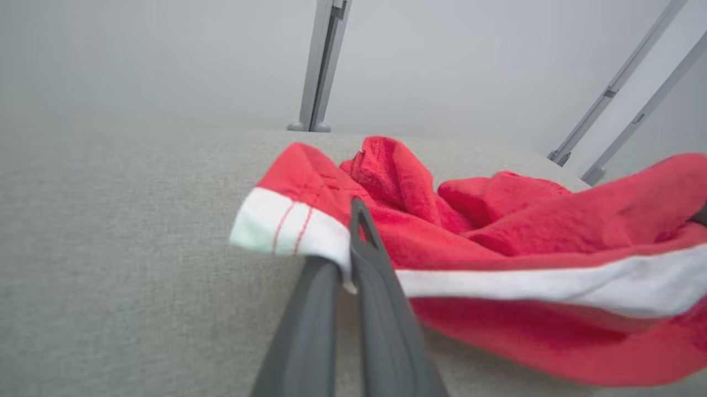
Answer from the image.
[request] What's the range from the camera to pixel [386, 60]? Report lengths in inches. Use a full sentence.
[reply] The range from the camera to pixel [386, 60] is 24.1 inches.
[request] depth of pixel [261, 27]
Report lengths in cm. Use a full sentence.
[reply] Pixel [261, 27] appears at a camera distance of 49.4 centimeters.
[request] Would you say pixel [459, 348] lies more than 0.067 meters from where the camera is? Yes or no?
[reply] yes
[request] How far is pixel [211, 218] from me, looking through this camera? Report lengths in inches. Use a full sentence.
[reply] Looking through the camera, pixel [211, 218] is about 7.3 inches away.
